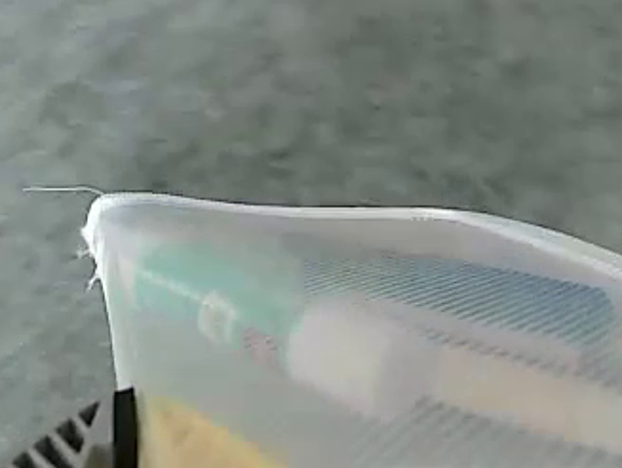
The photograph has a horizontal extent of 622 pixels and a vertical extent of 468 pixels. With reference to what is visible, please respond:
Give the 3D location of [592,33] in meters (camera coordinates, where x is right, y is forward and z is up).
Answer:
(0.100, 0.340, 0.072)

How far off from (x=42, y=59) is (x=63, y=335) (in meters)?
0.106

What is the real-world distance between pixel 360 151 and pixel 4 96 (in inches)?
5.29

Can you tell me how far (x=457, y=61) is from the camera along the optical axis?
33.4 cm

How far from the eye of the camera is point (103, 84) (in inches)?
12.64

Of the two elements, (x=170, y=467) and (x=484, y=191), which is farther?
(x=484, y=191)

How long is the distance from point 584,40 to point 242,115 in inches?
4.98

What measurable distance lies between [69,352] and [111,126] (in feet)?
0.281

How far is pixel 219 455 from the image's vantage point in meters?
0.092

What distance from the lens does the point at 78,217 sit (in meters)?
0.309

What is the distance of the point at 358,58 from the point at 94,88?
9.9cm

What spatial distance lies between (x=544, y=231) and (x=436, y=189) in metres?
0.039

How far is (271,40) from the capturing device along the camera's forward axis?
330 millimetres

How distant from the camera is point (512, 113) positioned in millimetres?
331

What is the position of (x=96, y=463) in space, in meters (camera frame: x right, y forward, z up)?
(-0.024, 0.093, -0.026)

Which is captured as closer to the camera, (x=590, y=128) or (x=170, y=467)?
(x=170, y=467)

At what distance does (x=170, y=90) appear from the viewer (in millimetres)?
323

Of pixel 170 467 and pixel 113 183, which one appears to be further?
pixel 113 183

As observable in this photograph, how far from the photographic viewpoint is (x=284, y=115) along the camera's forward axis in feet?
1.064

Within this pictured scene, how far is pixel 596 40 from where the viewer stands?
0.339 m

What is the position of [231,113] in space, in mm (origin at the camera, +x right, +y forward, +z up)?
(-30, 323, 45)
